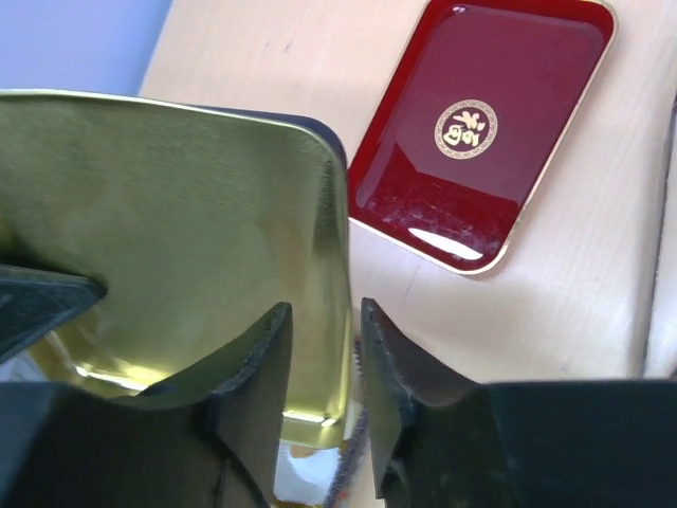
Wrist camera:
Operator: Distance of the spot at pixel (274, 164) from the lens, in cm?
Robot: 13 centimeters
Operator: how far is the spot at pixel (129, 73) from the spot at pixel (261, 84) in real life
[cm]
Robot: 28 centimeters
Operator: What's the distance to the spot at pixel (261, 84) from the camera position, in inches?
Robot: 20 inches
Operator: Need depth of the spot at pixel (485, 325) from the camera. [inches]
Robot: 14 inches
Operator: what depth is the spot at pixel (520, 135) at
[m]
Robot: 0.35 meters
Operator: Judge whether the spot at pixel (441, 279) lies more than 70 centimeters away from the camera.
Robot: No
